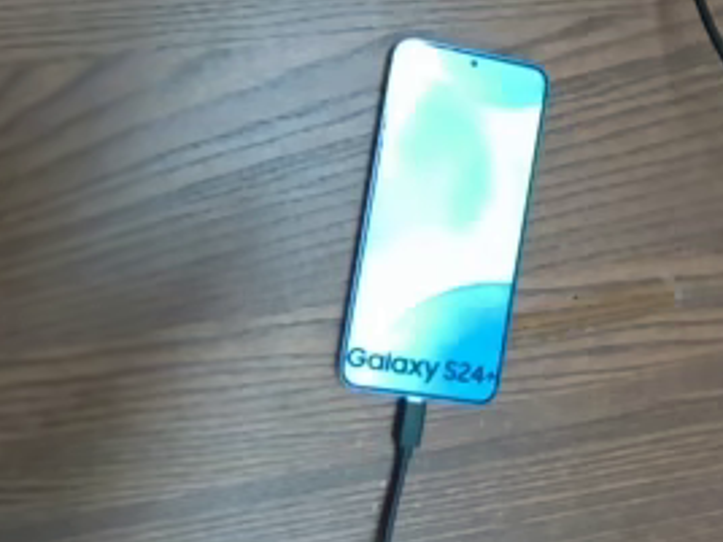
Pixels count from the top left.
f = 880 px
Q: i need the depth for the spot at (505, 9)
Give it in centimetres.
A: about 40.3 centimeters
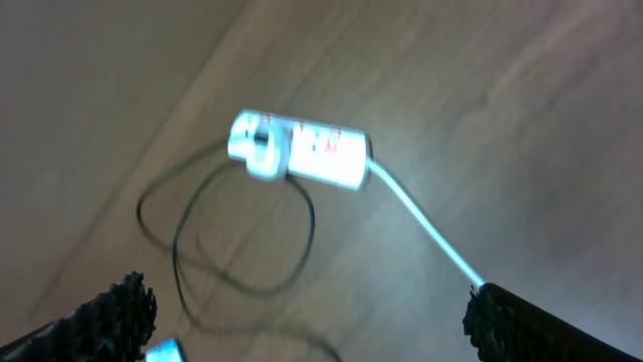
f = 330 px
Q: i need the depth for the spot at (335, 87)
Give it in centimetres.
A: about 44.6 centimeters
